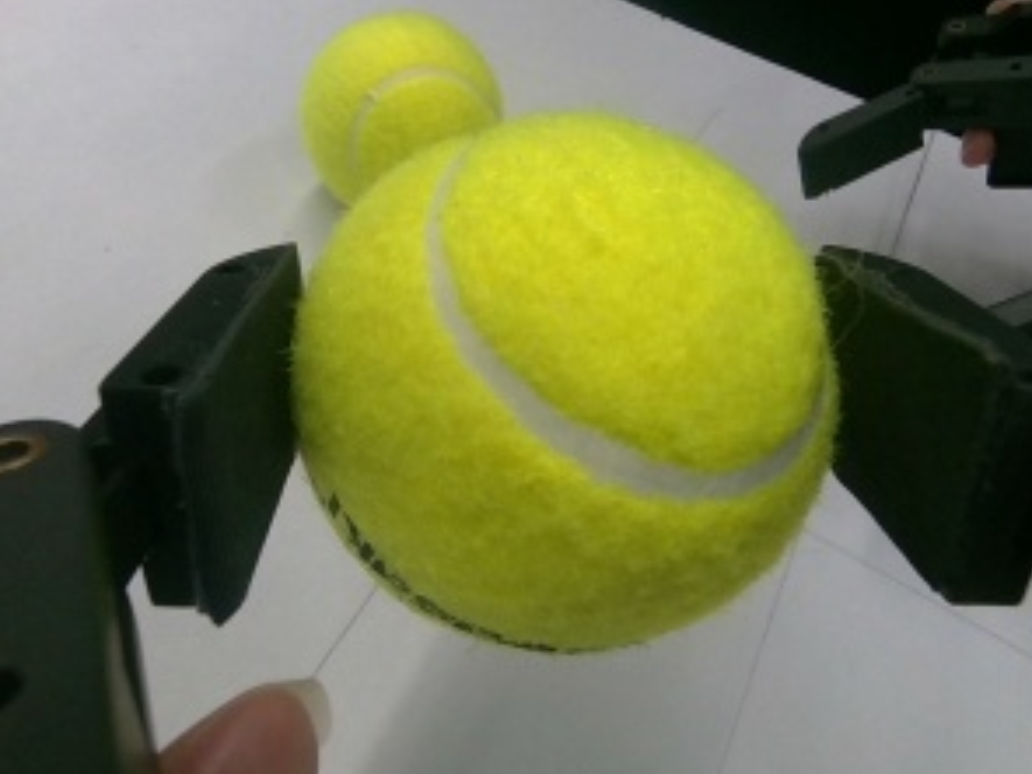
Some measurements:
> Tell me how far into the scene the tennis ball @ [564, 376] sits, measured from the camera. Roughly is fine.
about 0.06 meters
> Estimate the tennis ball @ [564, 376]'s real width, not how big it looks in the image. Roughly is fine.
about 0.05 meters
